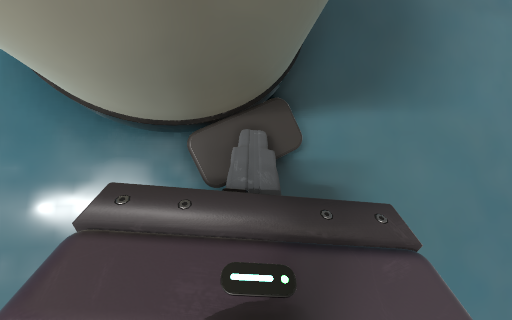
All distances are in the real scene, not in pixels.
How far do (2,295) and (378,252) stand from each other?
237mm

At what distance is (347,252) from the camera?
0.061 meters

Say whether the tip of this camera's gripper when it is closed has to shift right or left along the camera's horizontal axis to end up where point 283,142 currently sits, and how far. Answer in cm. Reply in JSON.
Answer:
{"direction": "right", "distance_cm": 2.7}

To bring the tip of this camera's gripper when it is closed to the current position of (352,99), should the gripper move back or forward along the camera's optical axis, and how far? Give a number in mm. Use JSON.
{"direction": "forward", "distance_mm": 56}

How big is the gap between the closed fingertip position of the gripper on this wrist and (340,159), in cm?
10.0

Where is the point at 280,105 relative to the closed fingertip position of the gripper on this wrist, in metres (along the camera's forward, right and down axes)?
(0.014, 0.024, -0.032)

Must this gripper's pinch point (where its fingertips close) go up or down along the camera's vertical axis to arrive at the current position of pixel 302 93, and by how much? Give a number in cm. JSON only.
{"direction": "up", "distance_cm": 5.3}

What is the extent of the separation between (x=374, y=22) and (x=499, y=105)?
19.8cm

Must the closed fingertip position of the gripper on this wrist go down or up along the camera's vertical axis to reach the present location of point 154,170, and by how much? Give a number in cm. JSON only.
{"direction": "down", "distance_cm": 2.4}

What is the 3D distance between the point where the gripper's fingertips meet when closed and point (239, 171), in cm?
5.8

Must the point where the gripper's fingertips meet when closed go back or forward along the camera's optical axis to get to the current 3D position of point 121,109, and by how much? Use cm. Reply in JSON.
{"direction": "back", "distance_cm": 2.8}

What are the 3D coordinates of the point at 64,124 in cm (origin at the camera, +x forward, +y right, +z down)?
(16.2, -15.4, -2.8)

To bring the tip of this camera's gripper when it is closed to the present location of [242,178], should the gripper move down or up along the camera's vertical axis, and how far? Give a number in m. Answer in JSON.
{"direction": "down", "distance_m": 0.025}

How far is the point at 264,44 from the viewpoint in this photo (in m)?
0.097

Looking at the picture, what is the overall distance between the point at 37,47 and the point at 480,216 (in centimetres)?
38.8

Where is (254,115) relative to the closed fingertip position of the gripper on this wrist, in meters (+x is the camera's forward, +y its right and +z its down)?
(0.008, 0.001, -0.022)

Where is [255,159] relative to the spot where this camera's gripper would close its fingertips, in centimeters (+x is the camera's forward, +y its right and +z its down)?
(-4.1, 0.2, 1.5)

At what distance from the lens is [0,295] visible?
0.141 meters

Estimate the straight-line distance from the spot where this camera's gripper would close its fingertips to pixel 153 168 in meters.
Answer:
0.087

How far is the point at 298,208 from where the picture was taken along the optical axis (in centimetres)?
7.4
